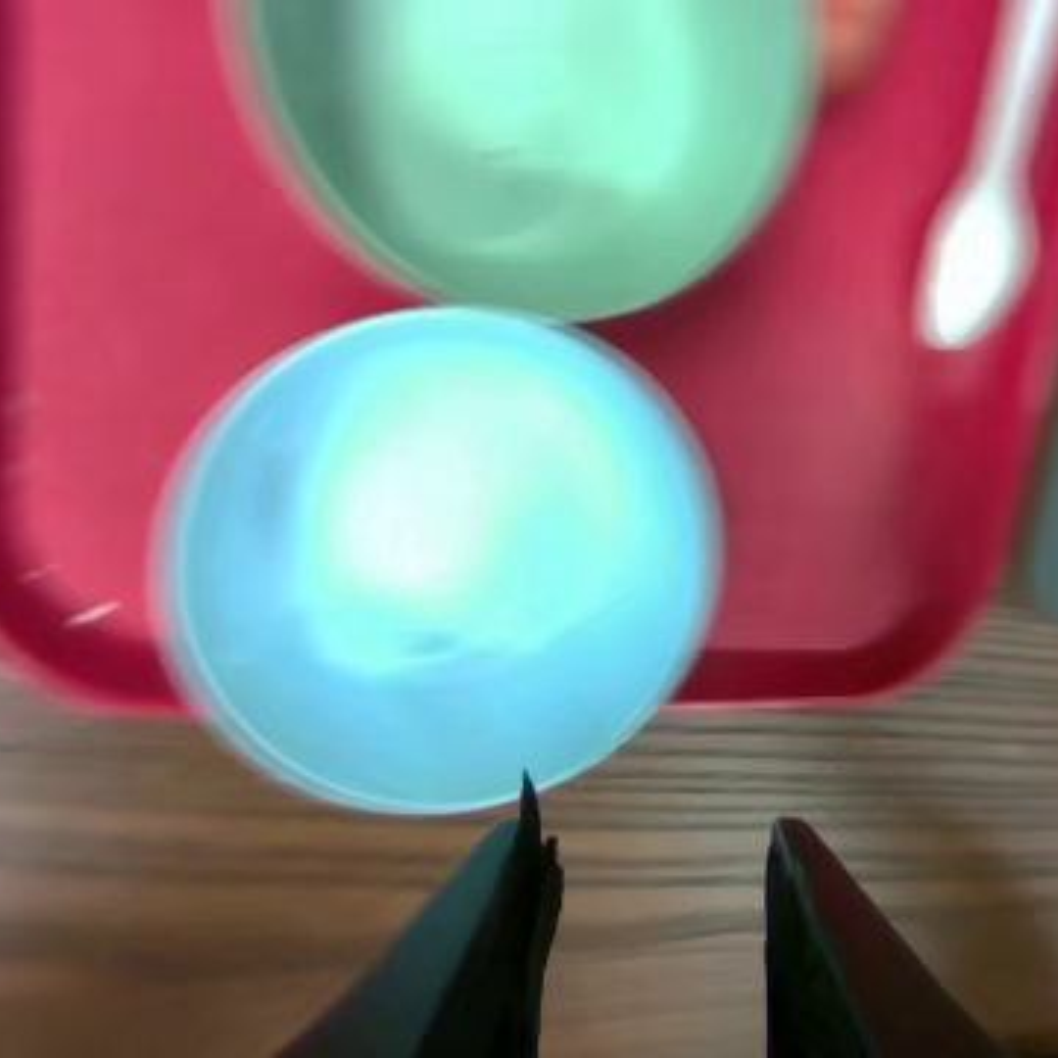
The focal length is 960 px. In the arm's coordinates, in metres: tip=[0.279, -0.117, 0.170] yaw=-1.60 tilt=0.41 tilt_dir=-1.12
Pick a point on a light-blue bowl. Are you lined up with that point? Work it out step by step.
Light-blue bowl: pixel (439, 559)
Spot straight below the gripper: (424, 501)
Gap right in the picture ~ 0.003 m
Gap up in the picture ~ -0.016 m
Picture right, in the arm's axes = (cos(yaw), sin(yaw)) = (cos(-1.60), sin(-1.60)) = (-0.029, -1.000)
Picture up, in the arm's axes = (-sin(yaw), cos(yaw)) = (1.000, -0.029)
Move = gap right * picture right + gap up * picture up = 0.003 * (-0.029, -1.000) + (-0.016) * (1.000, -0.029) = (-0.016, -0.003) m
New position = tip + move = (0.279, -0.117) + (-0.016, -0.003) = (0.263, -0.120) m
Distance to move = sqrt((-0.016)**2 + (-0.003)**2) = 0.016 m
Lined up (within 0.02 m)? 0.016 < 0.02, so yes
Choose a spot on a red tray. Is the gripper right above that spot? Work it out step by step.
Red tray: pixel (42, 442)
Spot straight below the gripper: (424, 501)
Gap right in the picture ~ -0.086 m
Gap up in the picture ~ 0.017 m
Picture right, in the arm's axes = (cos(yaw), sin(yaw)) = (cos(-1.60), sin(-1.60)) = (-0.029, -1.000)
Picture up, in the arm's axes = (-sin(yaw), cos(yaw)) = (1.000, -0.029)
Move = gap right * picture right + gap up * picture up = -0.086 * (-0.029, -1.000) + 0.017 * (1.000, -0.029) = (0.019, 0.086) m
New position = tip + move = (0.279, -0.117) + (0.019, 0.086) = (0.298, -0.031) m
Distance to move = sqrt(0.019**2 + 0.086**2) = 0.088 m
Lined up (within 0.02 m)? 0.088 >= 0.02, so no
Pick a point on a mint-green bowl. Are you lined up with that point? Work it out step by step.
Mint-green bowl: pixel (527, 133)
Spot straight below the gripper: (424, 501)
Gap right in the picture ~ 0.032 m
Gap up in the picture ~ 0.090 m
Picture right, in the arm's axes = (cos(yaw), sin(yaw)) = (cos(-1.60), sin(-1.60)) = (-0.029, -1.000)
Picture up, in the arm's axes = (-sin(yaw), cos(yaw)) = (1.000, -0.029)
Move = gap right * picture right + gap up * picture up = 0.032 * (-0.029, -1.000) + 0.090 * (1.000, -0.029) = (0.089, -0.035) m
New position = tip + move = (0.279, -0.117) + (0.089, -0.035) = (0.368, -0.152) m
Distance to move = sqrt(0.089**2 + (-0.035)**2) = 0.096 m
Lined up (within 0.02 m)? 0.096 >= 0.02, so no
